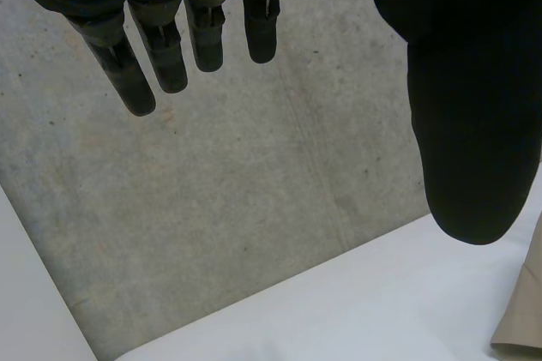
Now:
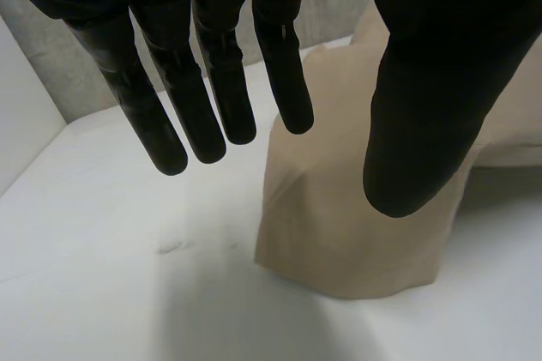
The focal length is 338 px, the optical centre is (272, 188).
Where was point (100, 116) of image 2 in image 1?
[139, 360]
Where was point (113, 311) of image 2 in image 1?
out of view
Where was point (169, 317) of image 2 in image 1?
out of view
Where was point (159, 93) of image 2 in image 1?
[199, 320]
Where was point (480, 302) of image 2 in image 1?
out of view
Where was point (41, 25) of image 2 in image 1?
[86, 274]
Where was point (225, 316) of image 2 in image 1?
out of view
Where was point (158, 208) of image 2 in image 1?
out of view
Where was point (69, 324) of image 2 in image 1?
out of view
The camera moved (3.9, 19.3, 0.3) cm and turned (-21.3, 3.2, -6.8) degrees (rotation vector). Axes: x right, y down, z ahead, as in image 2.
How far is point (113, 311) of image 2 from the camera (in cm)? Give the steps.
Same point in image 1: out of view, so can't triangulate
Estimated depth ≈ 21.7 cm
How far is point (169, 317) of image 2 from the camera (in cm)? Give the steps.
Same point in image 1: out of view, so can't triangulate
Estimated depth ≈ 20.2 cm
